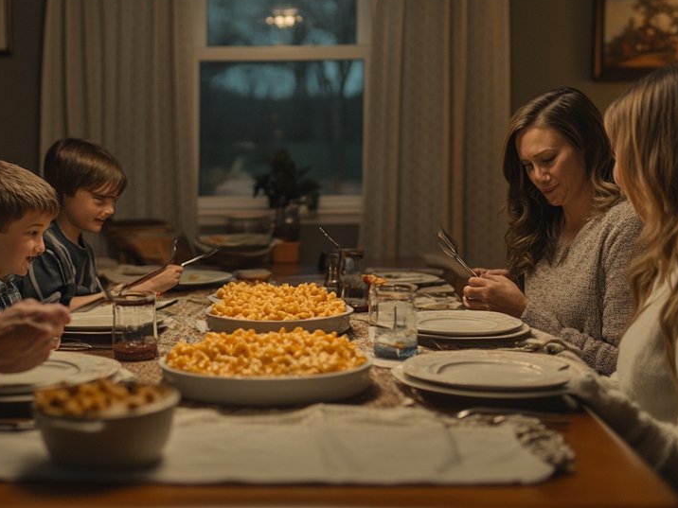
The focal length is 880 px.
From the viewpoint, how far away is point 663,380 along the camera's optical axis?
134 centimetres

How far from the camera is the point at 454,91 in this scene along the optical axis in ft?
14.9

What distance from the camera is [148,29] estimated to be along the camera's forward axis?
452 cm

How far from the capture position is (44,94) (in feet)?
14.8

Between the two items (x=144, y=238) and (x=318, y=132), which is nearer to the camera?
(x=144, y=238)

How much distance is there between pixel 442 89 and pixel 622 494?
12.4 ft

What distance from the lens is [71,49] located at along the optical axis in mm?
4484

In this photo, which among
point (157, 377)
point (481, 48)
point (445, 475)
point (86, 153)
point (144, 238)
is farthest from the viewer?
point (481, 48)

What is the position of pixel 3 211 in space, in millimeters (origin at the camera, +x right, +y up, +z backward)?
(-737, 94, -1889)

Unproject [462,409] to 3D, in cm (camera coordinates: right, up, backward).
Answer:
(17, -21, -121)

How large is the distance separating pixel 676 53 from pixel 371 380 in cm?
385

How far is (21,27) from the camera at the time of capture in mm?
4577

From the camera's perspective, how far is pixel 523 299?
6.76ft

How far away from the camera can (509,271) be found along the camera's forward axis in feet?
7.95

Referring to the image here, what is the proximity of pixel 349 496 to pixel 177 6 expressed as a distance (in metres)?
3.99

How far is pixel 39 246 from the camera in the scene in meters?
1.98

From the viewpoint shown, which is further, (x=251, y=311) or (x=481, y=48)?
(x=481, y=48)

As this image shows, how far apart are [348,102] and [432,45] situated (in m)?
0.57

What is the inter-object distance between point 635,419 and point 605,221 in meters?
1.02

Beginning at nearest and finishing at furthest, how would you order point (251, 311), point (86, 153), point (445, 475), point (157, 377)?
point (445, 475) → point (157, 377) → point (251, 311) → point (86, 153)

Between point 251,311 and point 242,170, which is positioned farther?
point 242,170

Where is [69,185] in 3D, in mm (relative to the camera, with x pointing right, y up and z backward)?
(-821, 208, -2637)

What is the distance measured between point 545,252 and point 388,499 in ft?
5.31
